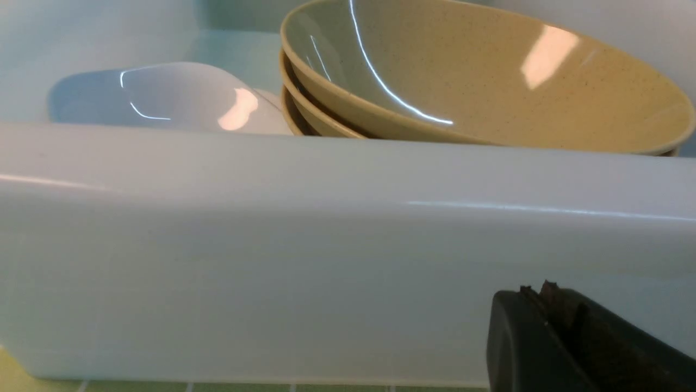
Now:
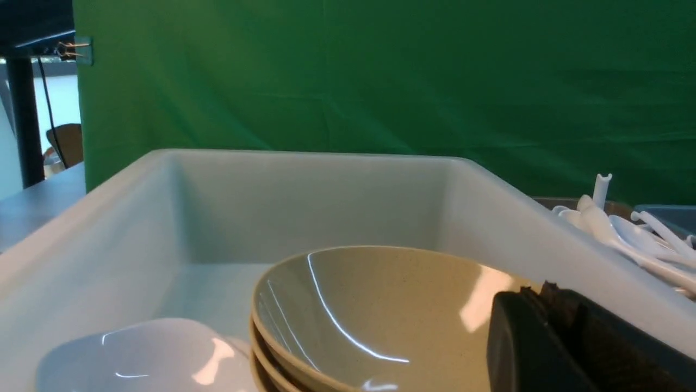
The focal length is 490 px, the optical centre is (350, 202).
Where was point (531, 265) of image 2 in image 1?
[604, 29]
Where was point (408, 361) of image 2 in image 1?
[452, 123]
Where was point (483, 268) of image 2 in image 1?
[547, 28]
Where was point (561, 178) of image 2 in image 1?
out of view
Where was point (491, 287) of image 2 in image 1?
[553, 50]
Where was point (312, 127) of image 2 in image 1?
out of view
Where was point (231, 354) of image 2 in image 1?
[258, 102]
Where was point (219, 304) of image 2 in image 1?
[243, 70]
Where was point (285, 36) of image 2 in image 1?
out of view
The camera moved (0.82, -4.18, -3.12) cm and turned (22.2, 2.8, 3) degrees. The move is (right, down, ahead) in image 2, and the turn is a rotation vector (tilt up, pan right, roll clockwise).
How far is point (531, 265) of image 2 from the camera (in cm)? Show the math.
In image 1: (604, 29)
Lens distortion: small
With the camera's turn undone = (604, 29) rotated by (-22.2, -2.8, -3) degrees = (556, 216)
Disparity in y = 216 - 265 = -49 px
Pixels from centre = 216 - 202 = 14 px
Depth = (focal length * move down - pixels from centre * move ahead) / disparity = (490 * (-4.18) - 14 * (-3.12)) / (-49) = (-2048.2 - (-43.68)) / (-49) = -2004.52 / (-49) = 40.9 cm
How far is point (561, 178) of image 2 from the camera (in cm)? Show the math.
In image 1: out of view, so can't triangulate
Estimated depth ~ 70.2 cm
